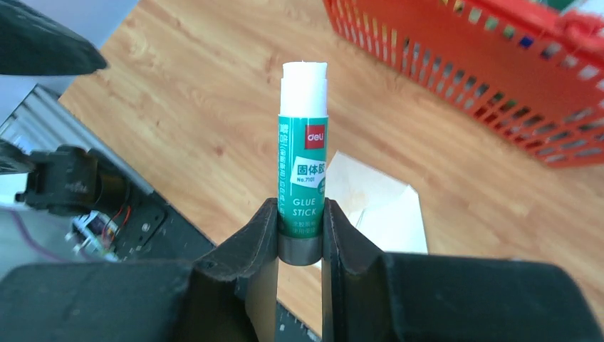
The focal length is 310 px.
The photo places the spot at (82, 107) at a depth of 57.0 cm.
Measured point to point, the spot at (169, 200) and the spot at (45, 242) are 23.6 cm apart.
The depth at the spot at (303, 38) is 51.2 cm.
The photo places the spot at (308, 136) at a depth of 11.0 cm.
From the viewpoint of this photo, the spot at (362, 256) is 7.8 cm away.
